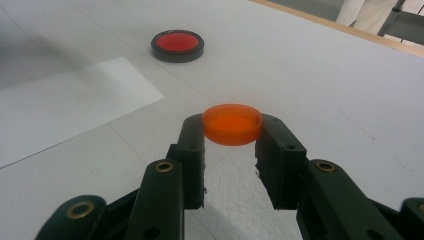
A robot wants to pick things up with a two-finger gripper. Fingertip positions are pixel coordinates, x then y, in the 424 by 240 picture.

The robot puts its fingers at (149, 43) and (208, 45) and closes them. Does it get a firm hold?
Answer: Yes

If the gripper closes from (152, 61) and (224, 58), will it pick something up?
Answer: No

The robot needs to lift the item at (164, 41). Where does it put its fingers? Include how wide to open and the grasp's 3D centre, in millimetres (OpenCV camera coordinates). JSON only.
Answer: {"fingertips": [[143, 48], [211, 47]], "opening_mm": 90, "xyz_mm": [-45, -95, 290]}

